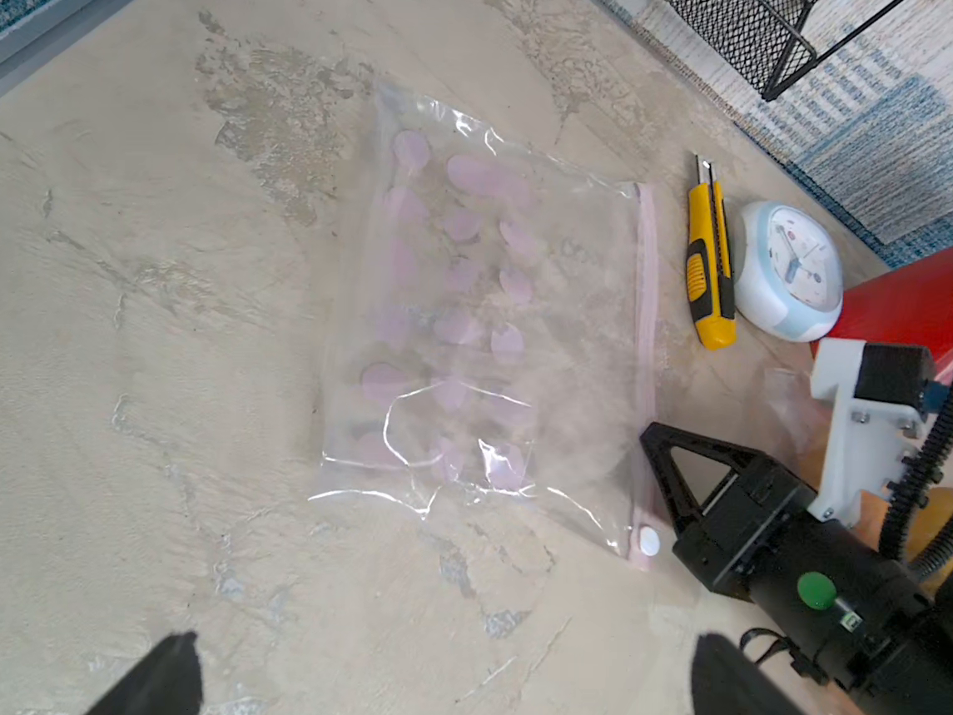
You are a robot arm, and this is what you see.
to reach the empty zipper bag seen at (477, 318) do the jaws go right? Answer yes or no. -> Yes.
What distance lies between the utility knife seen at (710, 255) and the tips of the gripper? -> ~410 millimetres.
Where does the white slider seen at (647, 543) sit laterally compared with the fingertips? -> Right by 128 millimetres.
Distance from the jaw tips to the white slider seen at (647, 543) along the approach axis? -> ~199 millimetres.
